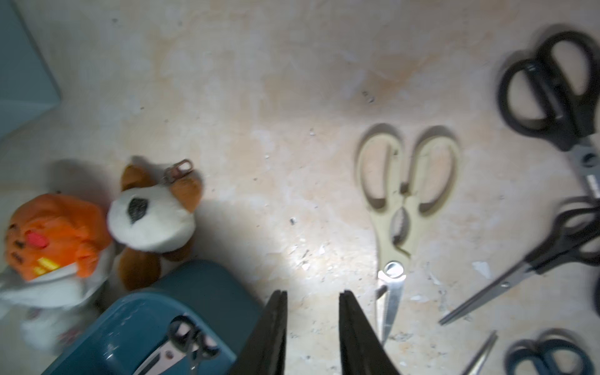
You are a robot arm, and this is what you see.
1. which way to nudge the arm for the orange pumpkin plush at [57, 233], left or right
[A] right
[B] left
[B]
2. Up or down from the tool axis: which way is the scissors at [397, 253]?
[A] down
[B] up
[A]
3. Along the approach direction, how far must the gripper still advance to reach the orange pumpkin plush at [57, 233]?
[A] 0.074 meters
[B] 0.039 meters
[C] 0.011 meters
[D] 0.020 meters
[A]
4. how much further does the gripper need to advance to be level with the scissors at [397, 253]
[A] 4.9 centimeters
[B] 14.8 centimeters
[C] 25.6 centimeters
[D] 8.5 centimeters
[D]
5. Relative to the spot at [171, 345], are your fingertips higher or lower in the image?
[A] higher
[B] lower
[A]
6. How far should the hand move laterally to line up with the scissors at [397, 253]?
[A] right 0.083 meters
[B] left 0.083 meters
[A]
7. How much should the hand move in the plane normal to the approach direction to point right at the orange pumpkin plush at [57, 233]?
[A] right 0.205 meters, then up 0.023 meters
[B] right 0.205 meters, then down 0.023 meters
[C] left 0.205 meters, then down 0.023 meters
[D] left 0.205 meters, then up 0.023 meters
[C]
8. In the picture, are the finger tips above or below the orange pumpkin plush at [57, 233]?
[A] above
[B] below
[B]
